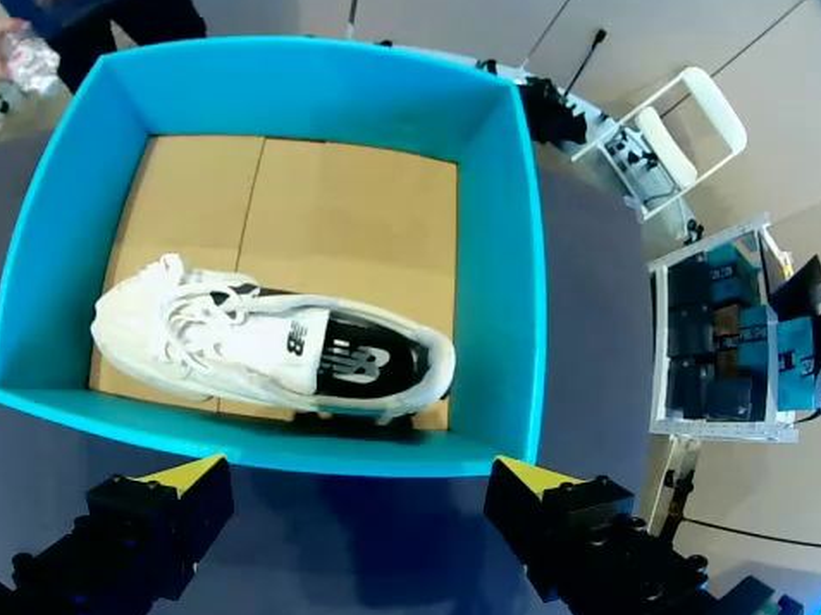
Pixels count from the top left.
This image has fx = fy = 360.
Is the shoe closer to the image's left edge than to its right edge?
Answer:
Yes
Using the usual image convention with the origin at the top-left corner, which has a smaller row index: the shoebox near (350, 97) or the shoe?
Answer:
The shoebox
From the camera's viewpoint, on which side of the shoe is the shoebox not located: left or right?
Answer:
Left
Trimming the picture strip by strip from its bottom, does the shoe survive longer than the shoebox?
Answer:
No
